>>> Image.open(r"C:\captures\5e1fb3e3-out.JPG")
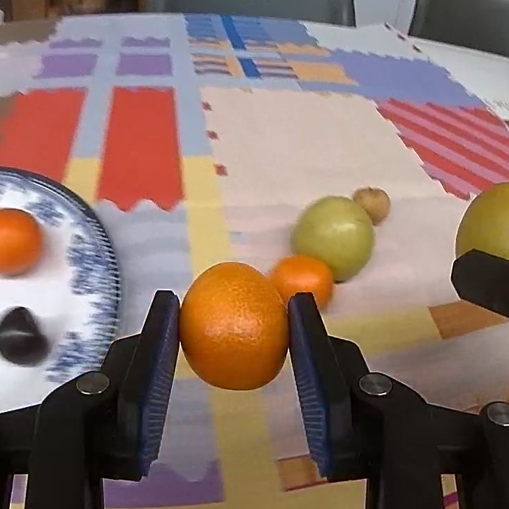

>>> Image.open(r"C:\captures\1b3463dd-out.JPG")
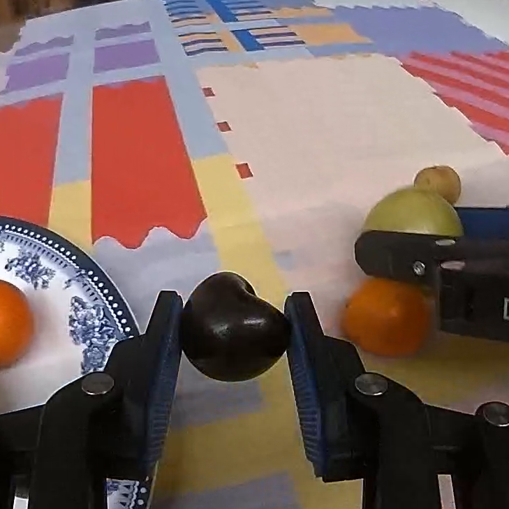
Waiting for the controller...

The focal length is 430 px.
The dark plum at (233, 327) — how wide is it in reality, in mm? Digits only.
29
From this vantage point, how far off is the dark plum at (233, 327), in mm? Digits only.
104
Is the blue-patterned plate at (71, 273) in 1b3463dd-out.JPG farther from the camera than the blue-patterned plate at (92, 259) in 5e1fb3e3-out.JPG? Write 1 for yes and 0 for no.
0
